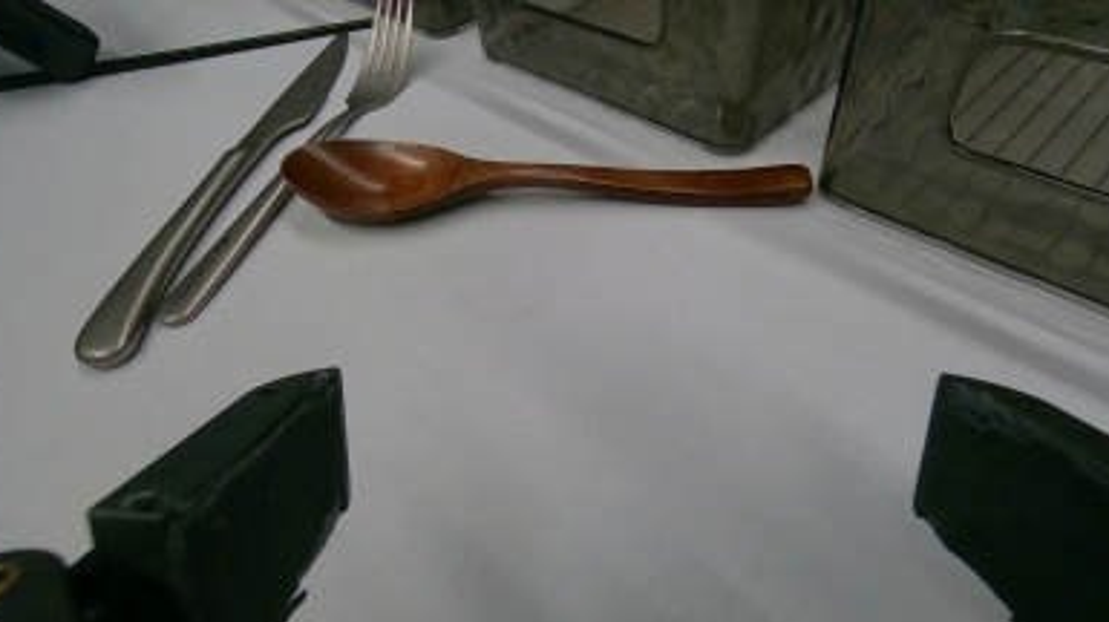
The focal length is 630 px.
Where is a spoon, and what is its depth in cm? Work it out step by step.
Location: (370, 179)
Edges: (289, 181), (810, 181)
Apparent span = 810 - 289 = 521 px
True span ≈ 17.6 cm
Distance from the camera = focal length × true span / apparent span = 630 × 17.6 / 521 = 21.3 cm
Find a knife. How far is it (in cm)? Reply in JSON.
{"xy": [110, 335], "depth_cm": 19.2}
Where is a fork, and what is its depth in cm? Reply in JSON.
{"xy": [381, 70], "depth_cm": 29.3}
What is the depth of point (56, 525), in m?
0.15
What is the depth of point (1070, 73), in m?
0.14
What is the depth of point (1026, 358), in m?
0.16
